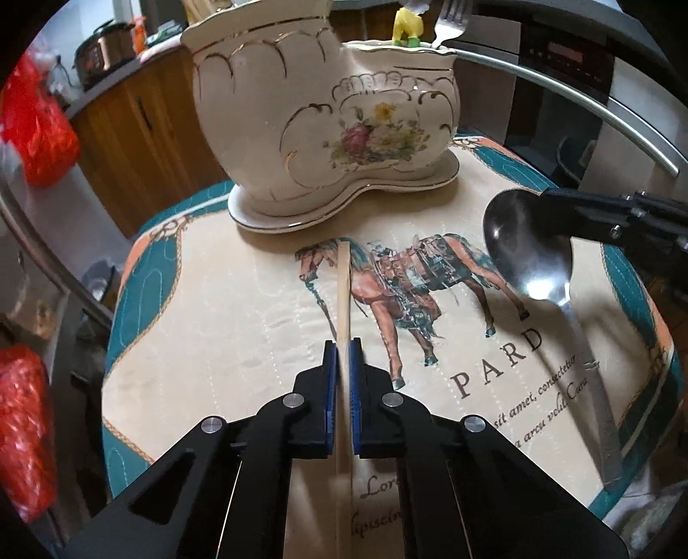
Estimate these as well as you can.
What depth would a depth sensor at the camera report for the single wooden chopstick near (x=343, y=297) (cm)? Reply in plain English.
14.7 cm, roughly.

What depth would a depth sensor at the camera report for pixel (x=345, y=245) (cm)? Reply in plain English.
16.9 cm, roughly.

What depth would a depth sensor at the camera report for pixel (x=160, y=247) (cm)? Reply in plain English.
18.5 cm, roughly.

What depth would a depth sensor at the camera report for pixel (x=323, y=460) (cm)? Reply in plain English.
9.7 cm, roughly.

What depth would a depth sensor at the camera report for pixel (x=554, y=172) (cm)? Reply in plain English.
35.1 cm, roughly.

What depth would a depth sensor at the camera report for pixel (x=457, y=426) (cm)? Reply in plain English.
6.9 cm, roughly.

